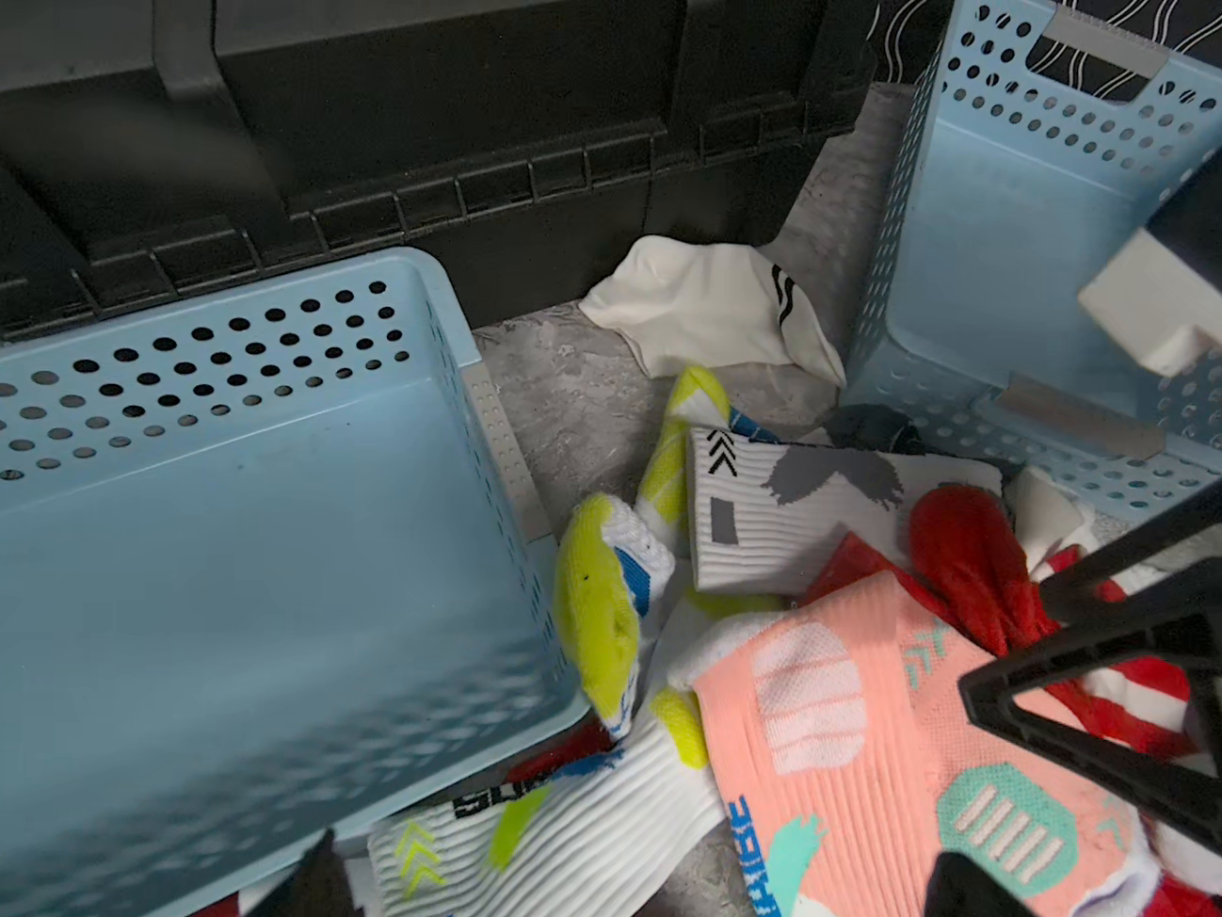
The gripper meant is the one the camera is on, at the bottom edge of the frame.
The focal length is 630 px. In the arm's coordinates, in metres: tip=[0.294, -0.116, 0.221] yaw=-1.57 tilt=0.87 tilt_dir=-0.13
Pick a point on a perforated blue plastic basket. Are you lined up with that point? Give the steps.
Perforated blue plastic basket: at (144, 586)
Going straight down, the gripper lands at: (579, 845)
Error right in the picture: about -0.206 m
Error up in the picture: about 0.105 m
Picture right, in the arm's axes = (cos(yaw), sin(yaw)) = (cos(-1.57), sin(-1.57)) = (0.001, -1.000)
Picture up, in the arm's axes = (-sin(yaw), cos(yaw)) = (1.000, 0.001)
Move = error right * picture right + error up * picture up = -0.206 * (0.001, -1.000) + 0.105 * (1.000, 0.001) = (0.105, 0.206) m
Goal = tip + move = (0.294, -0.116) + (0.105, 0.206) = (0.399, 0.090) m
Distance to move = sqrt(0.105^2 + 0.206^2) = 0.231 m
Lined up (within 0.02 m)? 0.231 >= 0.02, so no
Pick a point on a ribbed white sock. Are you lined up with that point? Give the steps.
Ribbed white sock: at (535, 882)
Going straight down, the gripper lands at: (579, 845)
Error right in the picture: about -0.016 m
Error up in the picture: about -0.011 m
Picture right, in the arm's axes = (cos(yaw), sin(yaw)) = (cos(-1.57), sin(-1.57)) = (0.001, -1.000)
Picture up, in the arm's axes = (-sin(yaw), cos(yaw)) = (1.000, 0.001)
Move = error right * picture right + error up * picture up = -0.016 * (0.001, -1.000) + (-0.011) * (1.000, 0.001) = (-0.011, 0.016) m
Goal = tip + move = (0.294, -0.116) + (-0.011, 0.016) = (0.283, -0.100) m
Distance to move = sqrt((-0.011)^2 + 0.016^2) = 0.019 m
Lined up (within 0.02 m)? 0.019 < 0.02, so yes
